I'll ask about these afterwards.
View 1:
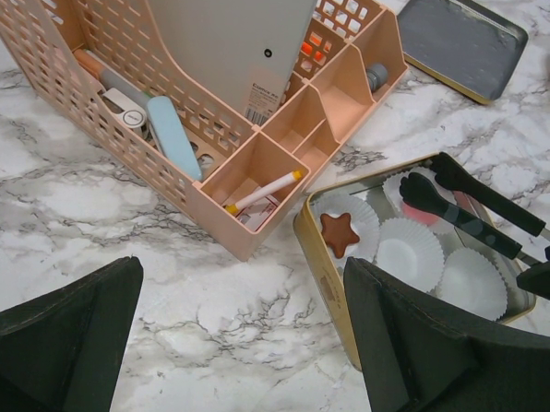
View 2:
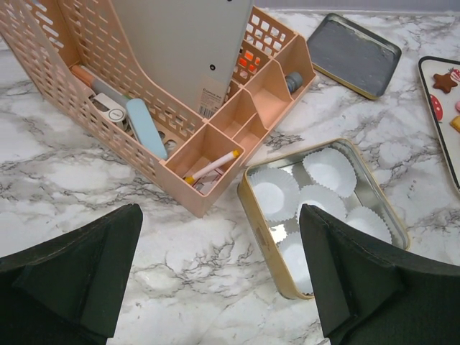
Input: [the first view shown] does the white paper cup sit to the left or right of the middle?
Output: right
